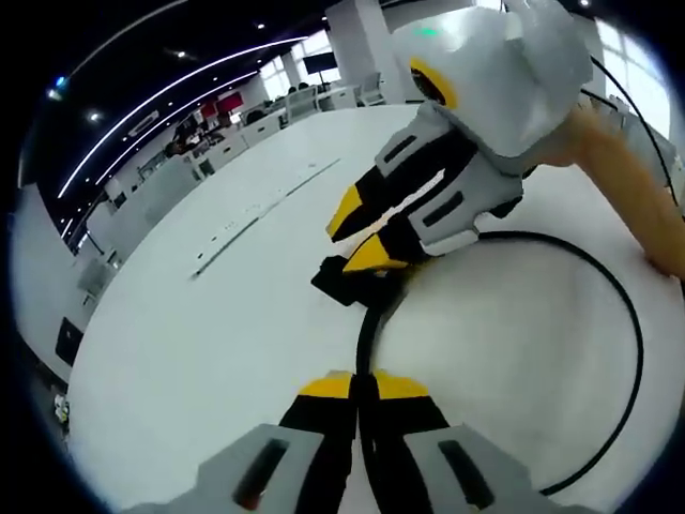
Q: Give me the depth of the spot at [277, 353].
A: Around 5.9 inches
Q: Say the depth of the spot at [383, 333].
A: Around 5.6 inches
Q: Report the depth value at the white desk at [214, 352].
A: Around 6.4 inches
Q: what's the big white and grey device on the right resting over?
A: the white table
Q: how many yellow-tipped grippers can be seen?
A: two
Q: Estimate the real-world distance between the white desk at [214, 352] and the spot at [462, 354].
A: Around 7.8 inches
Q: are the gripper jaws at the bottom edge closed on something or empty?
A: closed on a black cable
